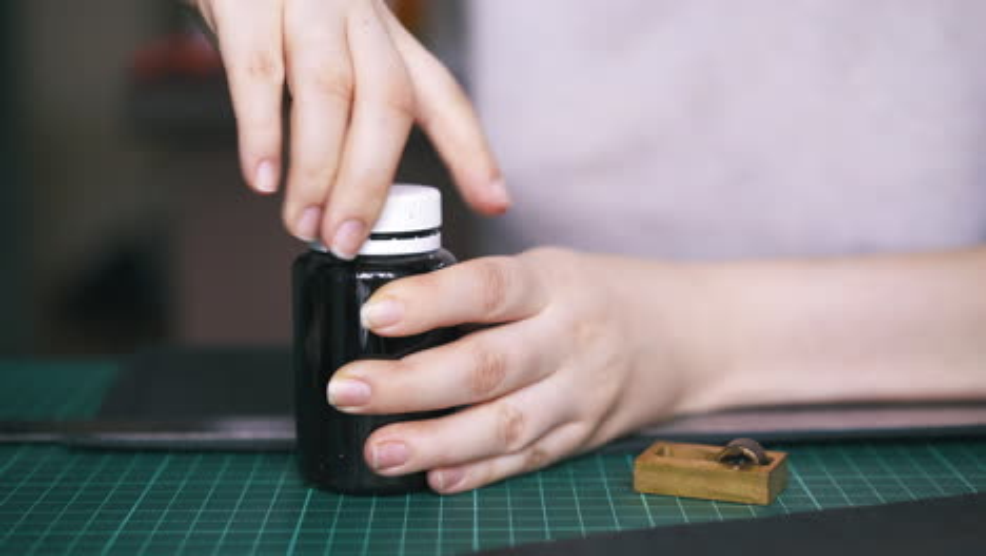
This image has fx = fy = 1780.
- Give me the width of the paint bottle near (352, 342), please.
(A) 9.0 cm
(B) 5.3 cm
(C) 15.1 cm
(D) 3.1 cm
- (B) 5.3 cm
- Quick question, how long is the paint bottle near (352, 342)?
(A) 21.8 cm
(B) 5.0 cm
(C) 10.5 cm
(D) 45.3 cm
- (C) 10.5 cm
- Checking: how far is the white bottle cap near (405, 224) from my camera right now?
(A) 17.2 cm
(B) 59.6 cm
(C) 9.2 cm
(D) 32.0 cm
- (B) 59.6 cm
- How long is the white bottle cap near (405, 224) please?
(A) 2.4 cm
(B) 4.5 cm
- (B) 4.5 cm
